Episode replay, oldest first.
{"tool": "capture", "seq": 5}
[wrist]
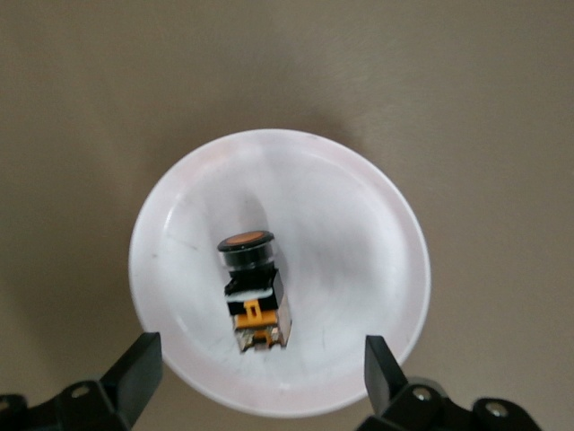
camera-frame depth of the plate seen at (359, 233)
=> 21.5cm.
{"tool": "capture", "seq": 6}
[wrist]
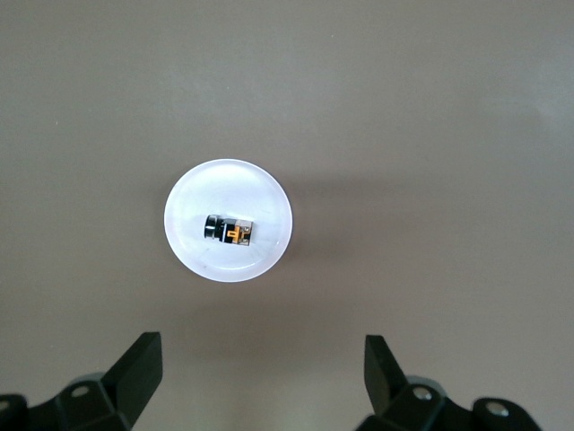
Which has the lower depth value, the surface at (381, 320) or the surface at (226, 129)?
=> The surface at (226, 129).
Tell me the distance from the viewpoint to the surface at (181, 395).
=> 58.9cm.
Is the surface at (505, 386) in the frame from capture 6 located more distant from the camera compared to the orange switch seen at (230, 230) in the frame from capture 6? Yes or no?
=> Yes.
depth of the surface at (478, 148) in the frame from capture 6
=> 52.5cm.
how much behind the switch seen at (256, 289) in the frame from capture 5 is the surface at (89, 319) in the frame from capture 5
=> 6.2cm.
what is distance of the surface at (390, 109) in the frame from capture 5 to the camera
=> 20.3cm.
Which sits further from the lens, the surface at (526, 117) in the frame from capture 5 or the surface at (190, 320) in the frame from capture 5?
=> The surface at (190, 320) in the frame from capture 5.
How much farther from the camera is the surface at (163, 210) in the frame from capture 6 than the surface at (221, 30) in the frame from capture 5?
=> 31.2cm.
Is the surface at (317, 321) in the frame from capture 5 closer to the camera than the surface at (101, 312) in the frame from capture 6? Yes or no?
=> Yes.
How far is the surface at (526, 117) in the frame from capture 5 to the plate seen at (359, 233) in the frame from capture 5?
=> 11.6cm.
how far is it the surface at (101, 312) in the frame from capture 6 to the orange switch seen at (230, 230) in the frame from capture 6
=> 25.9cm.
